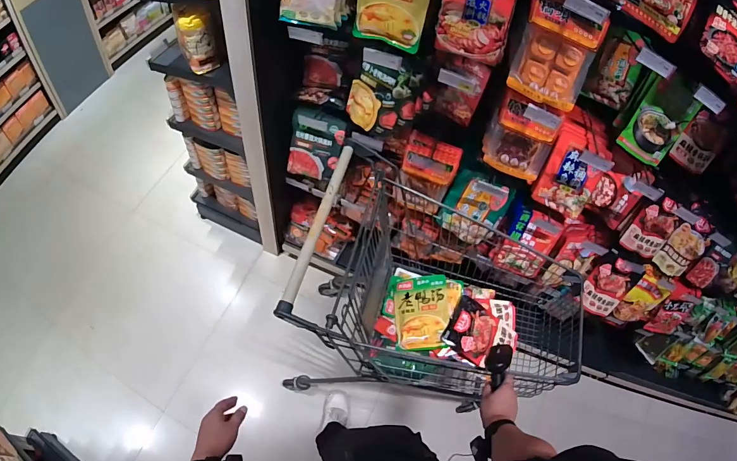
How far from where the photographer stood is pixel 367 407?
1.473 meters

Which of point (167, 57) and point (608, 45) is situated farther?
point (167, 57)

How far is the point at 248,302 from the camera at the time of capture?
5.447 ft

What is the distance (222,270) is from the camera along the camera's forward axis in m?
1.705

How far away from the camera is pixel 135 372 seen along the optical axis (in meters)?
1.406

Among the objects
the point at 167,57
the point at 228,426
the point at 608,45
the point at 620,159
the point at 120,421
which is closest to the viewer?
the point at 228,426

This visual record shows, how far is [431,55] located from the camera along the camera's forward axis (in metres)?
1.023

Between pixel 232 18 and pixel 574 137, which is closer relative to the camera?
pixel 232 18

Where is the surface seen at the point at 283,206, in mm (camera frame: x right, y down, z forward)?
(-342, -94, 1532)

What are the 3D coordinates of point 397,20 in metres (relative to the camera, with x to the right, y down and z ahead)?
(0.086, -0.500, 0.839)

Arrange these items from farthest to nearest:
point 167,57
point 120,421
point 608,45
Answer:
point 120,421, point 167,57, point 608,45

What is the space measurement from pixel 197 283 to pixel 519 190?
1423 mm

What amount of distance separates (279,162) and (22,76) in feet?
6.355

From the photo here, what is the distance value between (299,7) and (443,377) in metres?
1.138

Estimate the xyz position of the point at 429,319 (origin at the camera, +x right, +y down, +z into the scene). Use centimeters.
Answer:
(19.8, 27.7, 119.8)

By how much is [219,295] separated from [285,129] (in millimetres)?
853

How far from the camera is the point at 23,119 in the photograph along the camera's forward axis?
1697 millimetres

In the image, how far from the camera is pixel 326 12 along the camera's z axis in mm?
831

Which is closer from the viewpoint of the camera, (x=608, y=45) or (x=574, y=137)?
(x=608, y=45)

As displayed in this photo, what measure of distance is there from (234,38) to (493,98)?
2.411 ft

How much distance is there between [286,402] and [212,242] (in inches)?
33.13

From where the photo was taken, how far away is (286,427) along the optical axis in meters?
1.322

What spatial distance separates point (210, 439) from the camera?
1.853 feet
